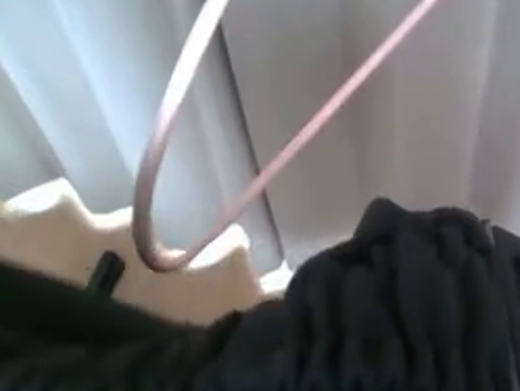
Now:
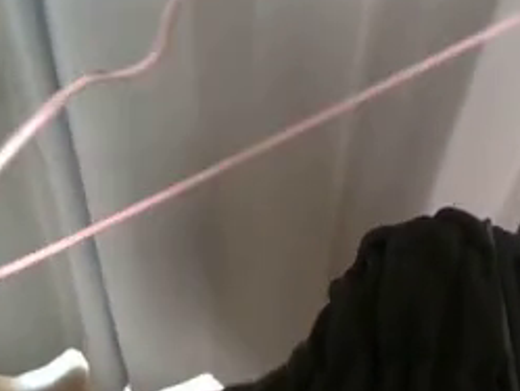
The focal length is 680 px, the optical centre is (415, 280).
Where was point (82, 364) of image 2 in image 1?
[243, 243]
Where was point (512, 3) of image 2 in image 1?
out of view
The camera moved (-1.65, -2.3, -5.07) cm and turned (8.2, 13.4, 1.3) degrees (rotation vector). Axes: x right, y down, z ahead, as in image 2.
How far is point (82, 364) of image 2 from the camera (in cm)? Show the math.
In image 1: (243, 243)
Lens distortion: small
Corrected for the turn = (243, 243) rotated by (-8.2, -13.4, -1.3) degrees = (59, 348)
Disparity in x = 59 - 82 = -23 px
Pixels from centre = 59 - 415 = -356 px
Depth = (focal length * move right - pixels from centre * move ahead) / disparity = (680 * (-1.65) - (-356) * (-5.07)) / (-23) = (-1122 - 1804.92) / (-23) = -2926.92 / (-23) = 127.3 cm
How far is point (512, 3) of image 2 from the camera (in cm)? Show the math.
In image 1: out of view, so can't triangulate
Estimated depth ~ 59.9 cm
